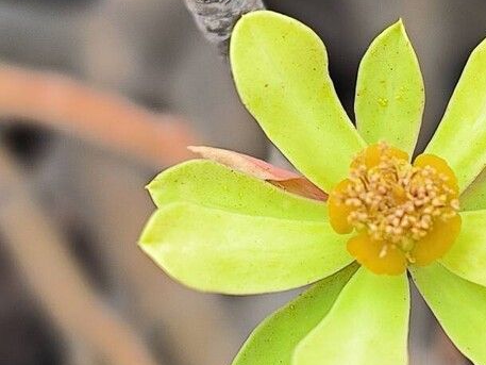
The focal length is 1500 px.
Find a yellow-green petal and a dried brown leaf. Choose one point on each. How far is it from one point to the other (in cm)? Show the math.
Yellow-green petal: pixel (241, 249), depth: about 9.5 cm
Dried brown leaf: pixel (262, 170), depth: about 9.7 cm
Offset in the image plane: about 0.5 cm
Depth offset = 9.7 - 9.5 = 0.2 cm
Distance = sqrt(offset in the image plane^2 + depth offset^2) = sqrt(0.5^2 + 0.2^2) = 0.5 cm
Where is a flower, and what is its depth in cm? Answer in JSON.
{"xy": [376, 216], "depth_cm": 9.8}
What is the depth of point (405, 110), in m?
0.10
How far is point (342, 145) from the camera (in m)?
0.10
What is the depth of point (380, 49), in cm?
10.3
